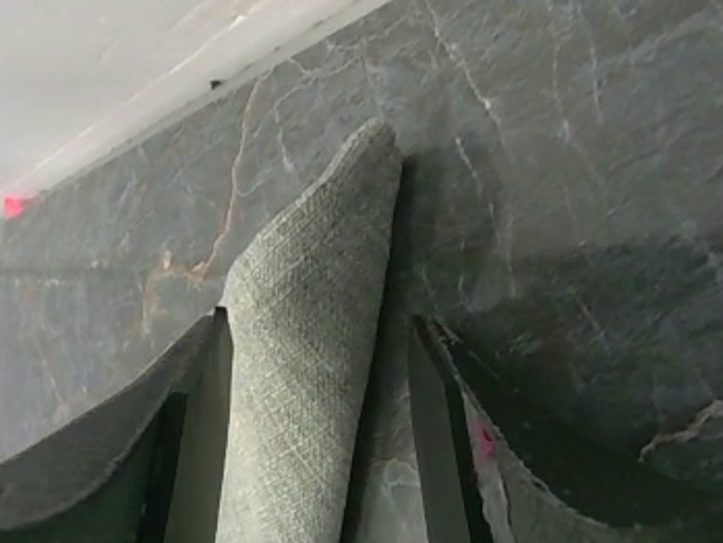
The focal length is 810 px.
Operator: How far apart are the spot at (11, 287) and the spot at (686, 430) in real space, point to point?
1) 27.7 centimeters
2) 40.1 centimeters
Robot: 2
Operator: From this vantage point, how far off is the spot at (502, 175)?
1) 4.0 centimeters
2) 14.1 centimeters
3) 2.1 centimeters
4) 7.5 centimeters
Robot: 2
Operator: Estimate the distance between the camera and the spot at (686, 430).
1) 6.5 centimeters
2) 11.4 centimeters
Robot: 2
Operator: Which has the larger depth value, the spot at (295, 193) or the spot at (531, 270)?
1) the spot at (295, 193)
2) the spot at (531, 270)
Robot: 1
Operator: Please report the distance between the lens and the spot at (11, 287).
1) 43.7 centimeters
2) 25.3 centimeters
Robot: 1
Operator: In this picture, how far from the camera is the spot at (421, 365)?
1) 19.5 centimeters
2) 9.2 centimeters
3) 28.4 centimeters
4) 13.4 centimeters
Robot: 4
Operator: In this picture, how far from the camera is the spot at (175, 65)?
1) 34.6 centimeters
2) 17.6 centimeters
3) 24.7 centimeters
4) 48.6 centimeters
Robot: 3
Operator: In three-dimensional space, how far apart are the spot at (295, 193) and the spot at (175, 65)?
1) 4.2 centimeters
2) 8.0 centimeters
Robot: 2
